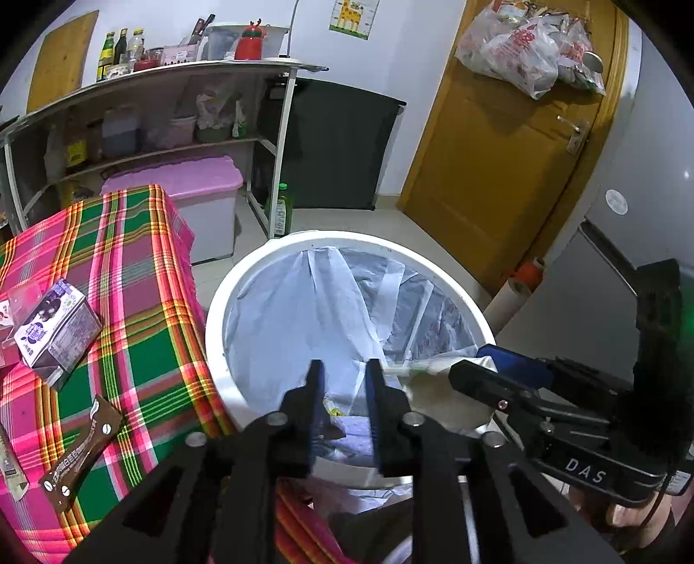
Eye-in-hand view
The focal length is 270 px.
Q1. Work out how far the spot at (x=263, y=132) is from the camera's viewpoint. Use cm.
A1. 94.4 cm.

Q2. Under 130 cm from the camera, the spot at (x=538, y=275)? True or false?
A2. True.

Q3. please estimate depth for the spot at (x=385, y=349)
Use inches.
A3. 13.5 in.

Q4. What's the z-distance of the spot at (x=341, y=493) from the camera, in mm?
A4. 163 mm.

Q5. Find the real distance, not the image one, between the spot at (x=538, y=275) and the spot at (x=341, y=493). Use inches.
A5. 40.2 in.

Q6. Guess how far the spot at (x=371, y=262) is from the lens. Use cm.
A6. 29.4 cm.

